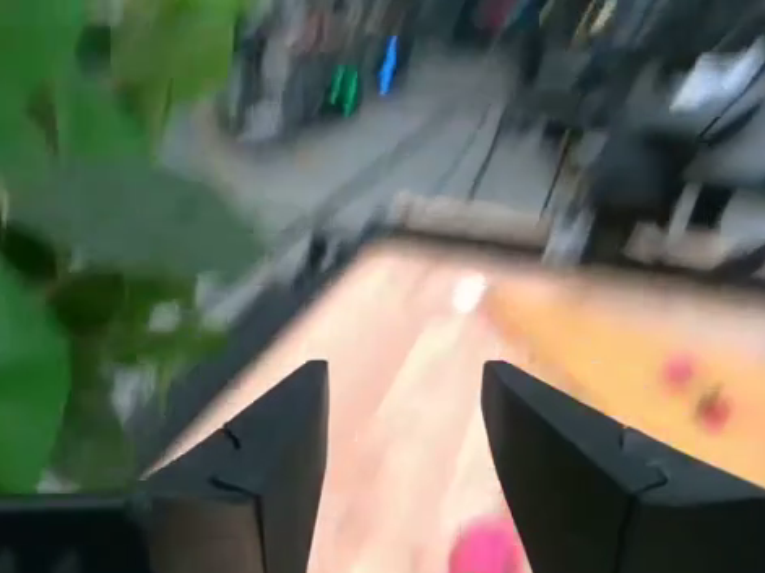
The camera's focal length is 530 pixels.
Query: What's the planar correction from the current tool axis to the pink ball at pixel 489,546?
Result: Right: 84 mm and down: 252 mm
Query: remaining TCP advance to the pink ball at pixel 489,546?
Result: 206 mm
